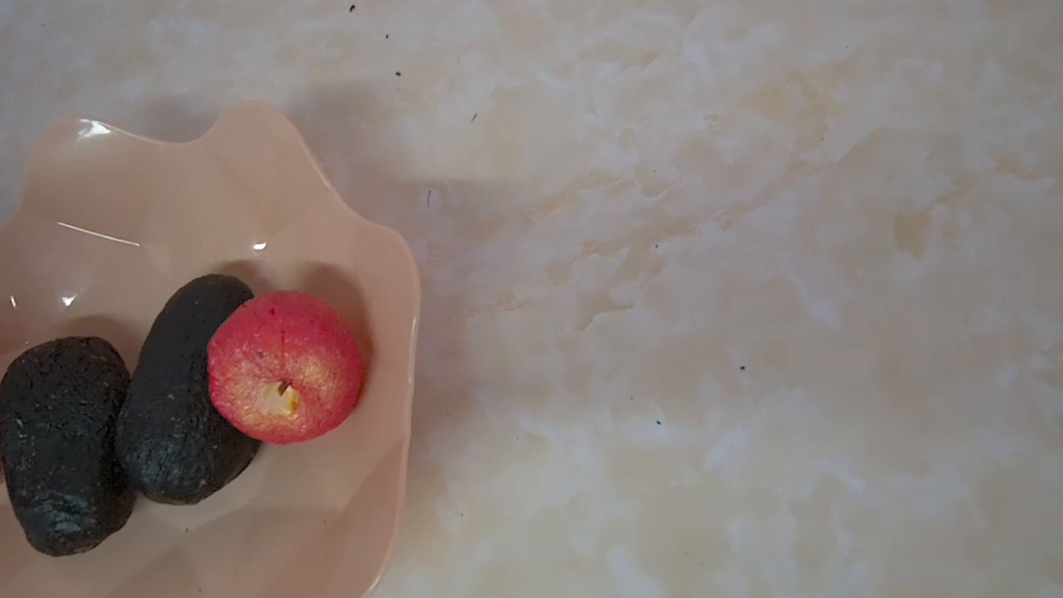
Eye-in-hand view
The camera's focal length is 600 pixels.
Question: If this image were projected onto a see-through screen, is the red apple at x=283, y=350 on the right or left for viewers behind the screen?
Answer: right

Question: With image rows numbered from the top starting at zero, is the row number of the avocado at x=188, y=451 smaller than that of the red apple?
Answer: no

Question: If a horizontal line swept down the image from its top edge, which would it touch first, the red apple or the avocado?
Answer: the red apple

